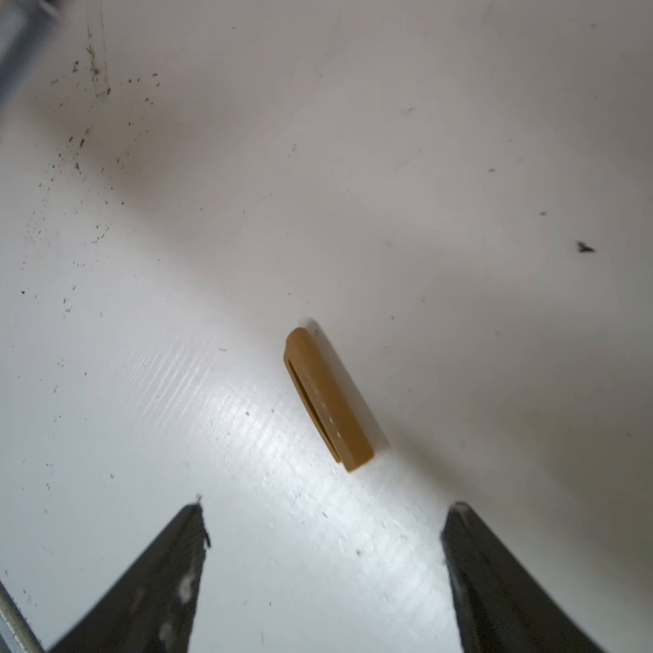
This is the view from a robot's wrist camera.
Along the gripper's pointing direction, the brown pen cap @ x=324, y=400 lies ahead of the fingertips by 6cm.
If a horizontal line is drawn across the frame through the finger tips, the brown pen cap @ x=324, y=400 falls above it.
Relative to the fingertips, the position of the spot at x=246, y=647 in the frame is lower.
